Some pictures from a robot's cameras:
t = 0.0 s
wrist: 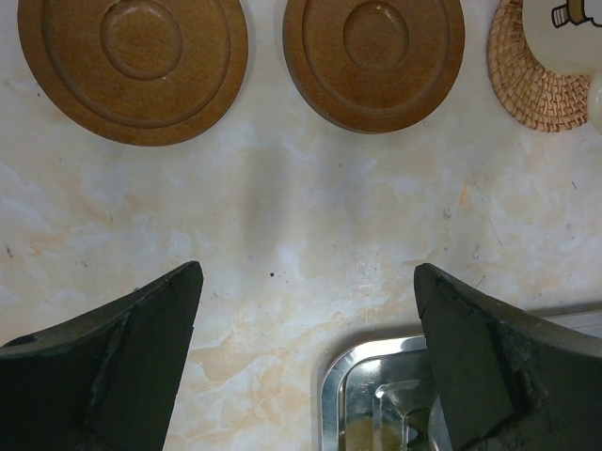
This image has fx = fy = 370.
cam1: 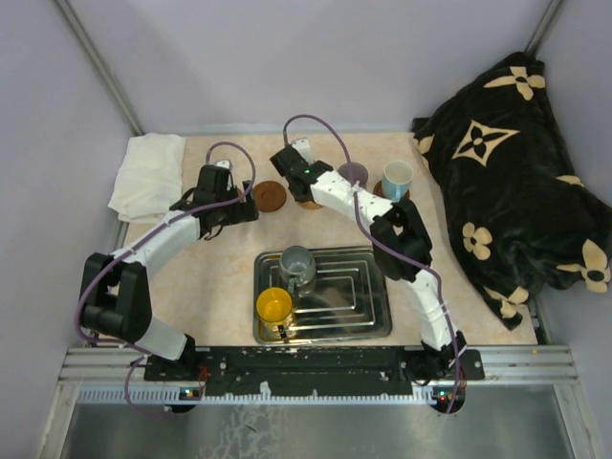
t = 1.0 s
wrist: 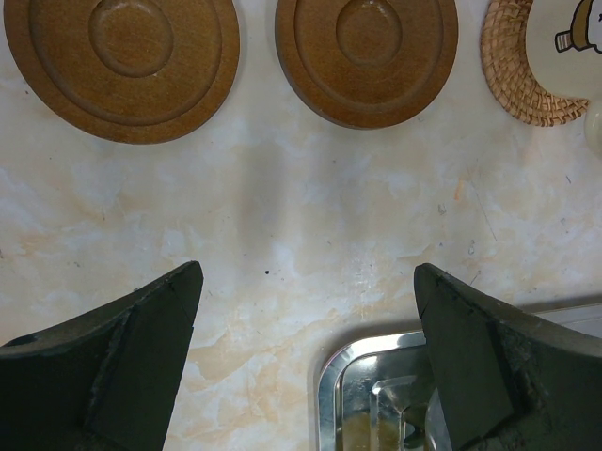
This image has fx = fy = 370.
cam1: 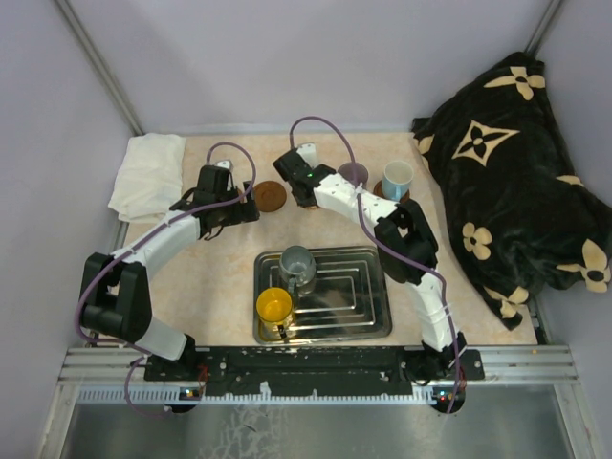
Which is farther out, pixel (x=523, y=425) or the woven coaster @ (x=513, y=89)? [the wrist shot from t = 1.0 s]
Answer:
the woven coaster @ (x=513, y=89)
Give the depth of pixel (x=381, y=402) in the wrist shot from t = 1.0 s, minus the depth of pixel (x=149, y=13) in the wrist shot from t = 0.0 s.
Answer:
7.3 cm
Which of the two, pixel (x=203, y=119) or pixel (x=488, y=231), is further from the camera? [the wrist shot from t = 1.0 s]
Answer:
pixel (x=488, y=231)
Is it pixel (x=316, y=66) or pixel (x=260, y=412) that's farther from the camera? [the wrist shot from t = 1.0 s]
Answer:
pixel (x=260, y=412)
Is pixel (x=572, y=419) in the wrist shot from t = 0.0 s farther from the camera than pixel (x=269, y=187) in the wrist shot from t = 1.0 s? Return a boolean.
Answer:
false
